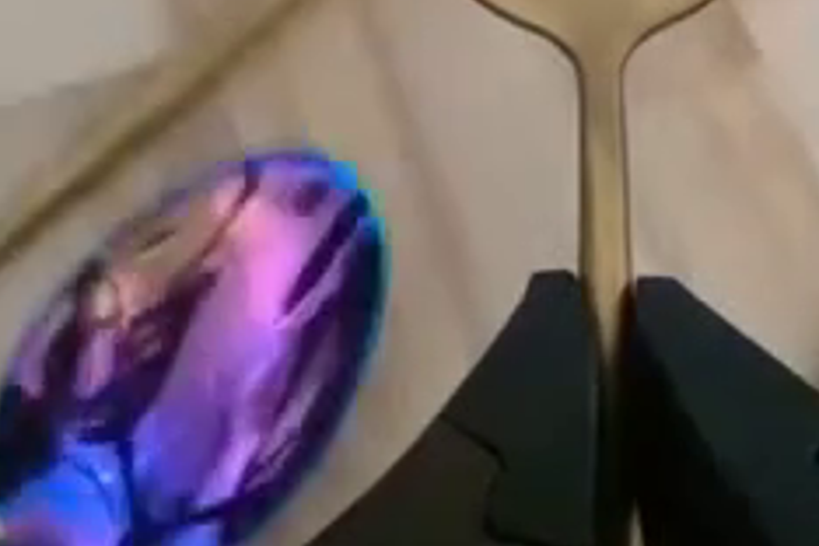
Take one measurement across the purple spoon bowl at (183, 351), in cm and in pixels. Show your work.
Physical size ≈ 4.5 cm
Edge pixels: (15, 353), (372, 353)
Size in the image = 372 - 15 = 357 px
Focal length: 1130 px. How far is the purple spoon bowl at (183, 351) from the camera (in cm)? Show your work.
Distance from the camera = focal length * physical size / size in the image = 1130 * 4.5 / 357 = 14.2 cm
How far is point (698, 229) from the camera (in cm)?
18.9
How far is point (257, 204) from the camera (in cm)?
14.9
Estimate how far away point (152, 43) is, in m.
0.184
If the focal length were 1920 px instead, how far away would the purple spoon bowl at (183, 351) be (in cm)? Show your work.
Distance from the camera = focal length * physical size / size in the image = 1920 * 4.5 / 357 = 24.2 cm
